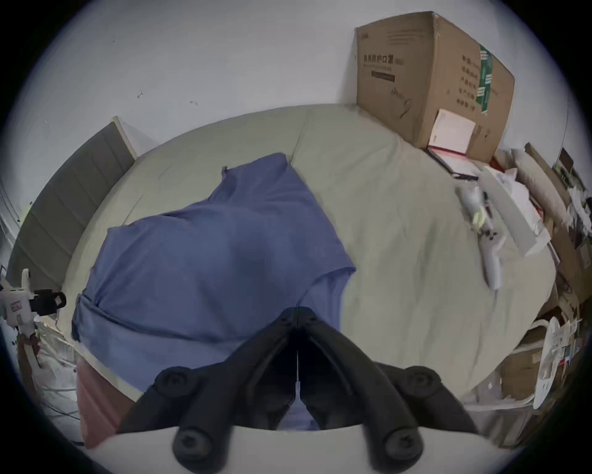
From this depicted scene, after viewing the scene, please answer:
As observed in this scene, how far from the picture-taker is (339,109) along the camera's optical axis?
69.2 cm

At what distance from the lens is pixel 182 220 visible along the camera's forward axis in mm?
289

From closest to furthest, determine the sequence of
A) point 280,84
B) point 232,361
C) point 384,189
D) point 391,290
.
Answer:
point 232,361
point 391,290
point 384,189
point 280,84

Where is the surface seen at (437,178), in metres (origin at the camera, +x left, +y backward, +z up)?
(-0.359, -0.334, 0.149)

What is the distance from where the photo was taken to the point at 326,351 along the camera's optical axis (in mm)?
64

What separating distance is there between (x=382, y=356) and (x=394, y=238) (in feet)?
0.56

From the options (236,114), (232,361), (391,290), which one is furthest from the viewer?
(236,114)

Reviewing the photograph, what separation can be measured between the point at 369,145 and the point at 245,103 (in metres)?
0.74

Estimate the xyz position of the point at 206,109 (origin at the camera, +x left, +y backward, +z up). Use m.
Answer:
(0.503, -0.729, 0.721)

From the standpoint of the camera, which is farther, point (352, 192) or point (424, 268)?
point (352, 192)

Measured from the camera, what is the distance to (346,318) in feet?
0.62

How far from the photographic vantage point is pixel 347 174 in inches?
13.66

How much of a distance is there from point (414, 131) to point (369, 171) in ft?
1.01

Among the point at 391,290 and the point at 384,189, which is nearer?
the point at 391,290

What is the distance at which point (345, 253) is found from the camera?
234 millimetres

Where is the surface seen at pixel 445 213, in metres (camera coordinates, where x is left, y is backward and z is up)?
(-0.303, -0.268, 0.049)

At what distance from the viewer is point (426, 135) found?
15.58 inches

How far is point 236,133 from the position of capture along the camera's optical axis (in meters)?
0.58

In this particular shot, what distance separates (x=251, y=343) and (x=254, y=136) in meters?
0.62

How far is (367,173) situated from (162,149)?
1011 millimetres

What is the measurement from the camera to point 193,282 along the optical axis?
216 mm

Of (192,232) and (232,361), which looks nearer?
(232,361)

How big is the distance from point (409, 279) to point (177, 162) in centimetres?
74.4
